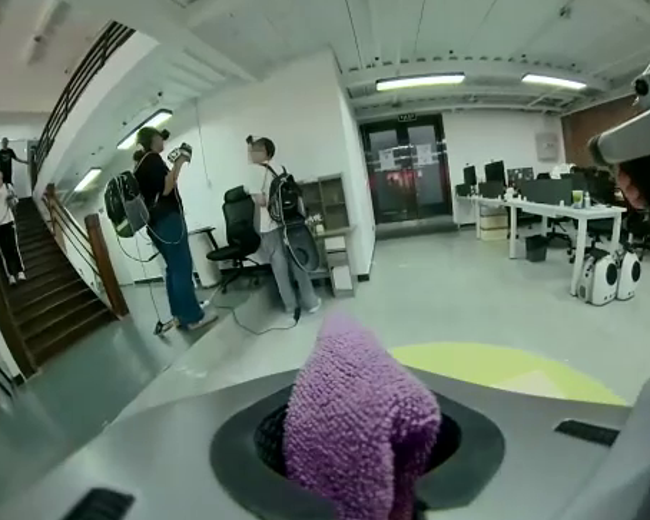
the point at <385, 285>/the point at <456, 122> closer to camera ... point at <385, 285>
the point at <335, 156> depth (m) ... 2.23
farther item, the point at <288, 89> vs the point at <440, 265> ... point at <440, 265>
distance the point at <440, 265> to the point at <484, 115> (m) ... 3.74
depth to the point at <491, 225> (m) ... 2.93
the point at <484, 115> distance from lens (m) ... 3.28
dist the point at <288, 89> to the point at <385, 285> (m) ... 2.55
